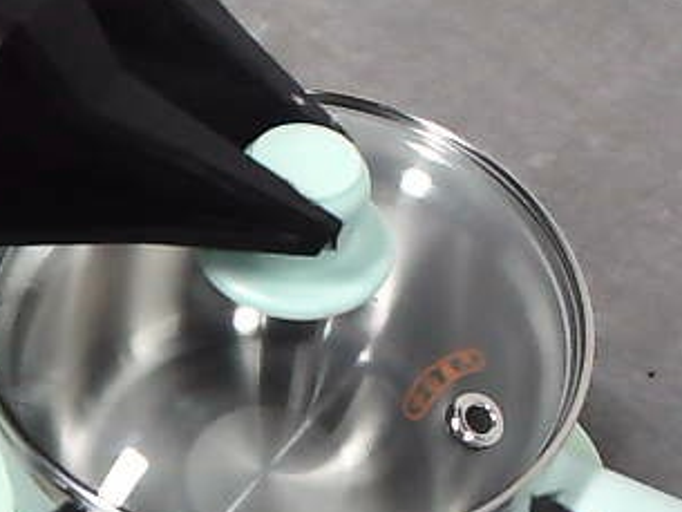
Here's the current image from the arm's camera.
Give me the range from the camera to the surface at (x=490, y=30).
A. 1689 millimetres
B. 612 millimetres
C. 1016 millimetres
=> B
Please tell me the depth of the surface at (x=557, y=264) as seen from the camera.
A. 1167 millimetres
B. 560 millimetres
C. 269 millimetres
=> C
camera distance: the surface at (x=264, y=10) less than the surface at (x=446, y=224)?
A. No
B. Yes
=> A
